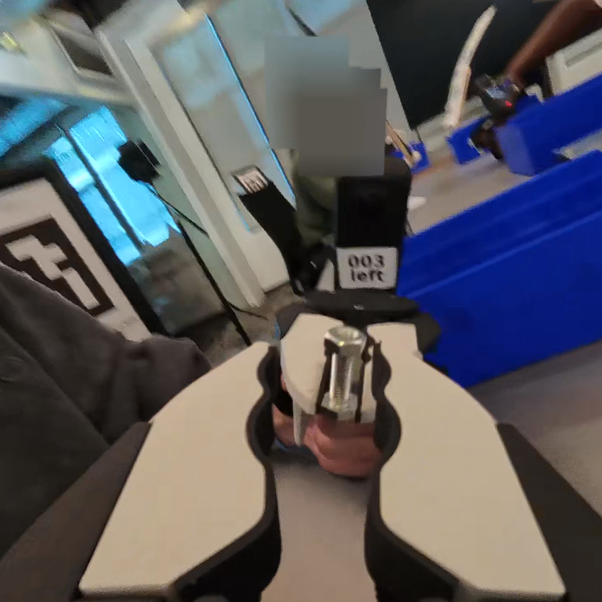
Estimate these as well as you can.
sensor-to-pixel (105, 211) distance: 204.2 in
more remote of pixel (601, 269) and pixel (291, 320): pixel (601, 269)
depth to pixel (233, 114): 203.0 in
Euclidean distance pixel (291, 320) to pixel (601, 269): 9.4 in
farther target (pixel (4, 231), pixel (74, 430)): pixel (4, 231)
pixel (426, 38) camera distance: 141.5 in
true distance pixel (74, 430) to pixel (4, 231): 15.7 in
